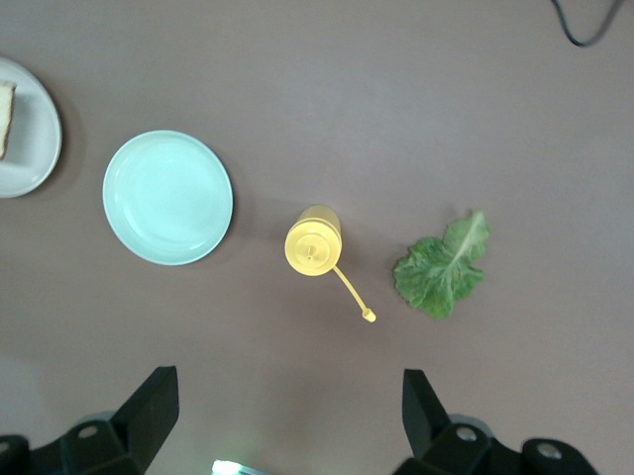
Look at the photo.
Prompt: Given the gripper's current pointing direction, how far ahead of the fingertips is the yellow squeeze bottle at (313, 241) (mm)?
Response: 254 millimeters

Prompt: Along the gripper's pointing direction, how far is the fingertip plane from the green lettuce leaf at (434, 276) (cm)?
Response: 39.6 centimeters

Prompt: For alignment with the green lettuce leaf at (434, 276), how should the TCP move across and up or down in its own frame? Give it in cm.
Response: 18.4 centimeters right; 4.2 centimeters down

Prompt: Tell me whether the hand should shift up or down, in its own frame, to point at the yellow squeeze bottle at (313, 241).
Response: up

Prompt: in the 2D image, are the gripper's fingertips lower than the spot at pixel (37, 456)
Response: no

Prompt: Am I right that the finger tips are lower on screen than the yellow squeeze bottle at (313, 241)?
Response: yes

